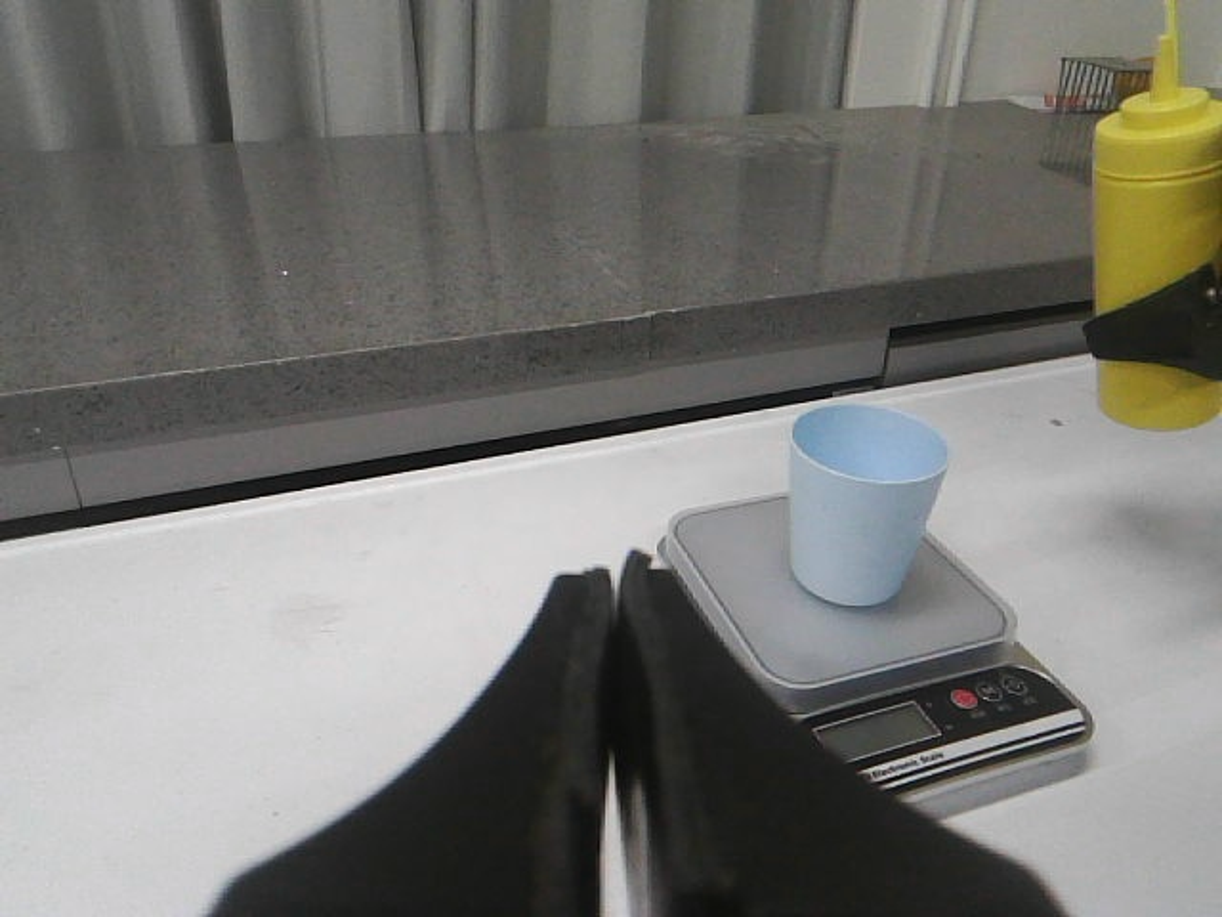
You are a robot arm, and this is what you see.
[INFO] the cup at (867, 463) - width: 6.6 cm.
